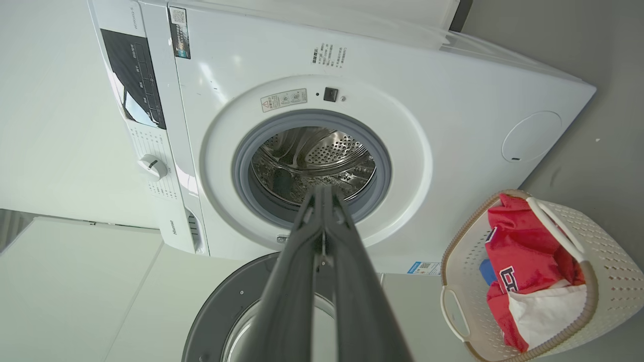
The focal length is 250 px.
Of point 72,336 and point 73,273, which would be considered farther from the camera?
point 73,273

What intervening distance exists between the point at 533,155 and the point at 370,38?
41.6 centimetres

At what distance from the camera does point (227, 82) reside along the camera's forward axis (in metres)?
0.395

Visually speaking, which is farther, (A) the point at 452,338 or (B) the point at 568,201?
(A) the point at 452,338

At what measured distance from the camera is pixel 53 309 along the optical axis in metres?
1.131

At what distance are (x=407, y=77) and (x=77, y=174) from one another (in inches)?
68.17

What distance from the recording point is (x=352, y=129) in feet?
1.522

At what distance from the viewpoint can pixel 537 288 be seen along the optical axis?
396 mm

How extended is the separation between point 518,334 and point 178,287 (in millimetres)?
1438

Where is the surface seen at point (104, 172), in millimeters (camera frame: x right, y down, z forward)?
(-1150, -30, 1292)

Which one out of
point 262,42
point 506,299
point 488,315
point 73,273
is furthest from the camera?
point 73,273

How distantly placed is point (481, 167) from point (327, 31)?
0.403m

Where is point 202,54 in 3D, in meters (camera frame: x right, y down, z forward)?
(-0.177, -0.187, 0.370)

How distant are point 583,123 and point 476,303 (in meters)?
0.424

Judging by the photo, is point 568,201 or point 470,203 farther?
point 470,203

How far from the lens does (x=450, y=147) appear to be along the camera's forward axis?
47.2 cm

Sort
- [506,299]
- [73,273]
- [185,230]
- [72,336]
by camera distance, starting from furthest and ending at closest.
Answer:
[73,273] → [72,336] → [185,230] → [506,299]

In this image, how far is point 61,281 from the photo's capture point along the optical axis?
49.14 inches

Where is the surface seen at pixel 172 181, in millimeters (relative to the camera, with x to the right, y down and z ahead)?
(-325, 8, 542)

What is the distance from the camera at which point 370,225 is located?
644mm

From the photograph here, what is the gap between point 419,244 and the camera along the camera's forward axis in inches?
26.29

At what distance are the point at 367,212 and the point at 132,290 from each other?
1384 millimetres

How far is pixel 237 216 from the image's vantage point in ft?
2.032
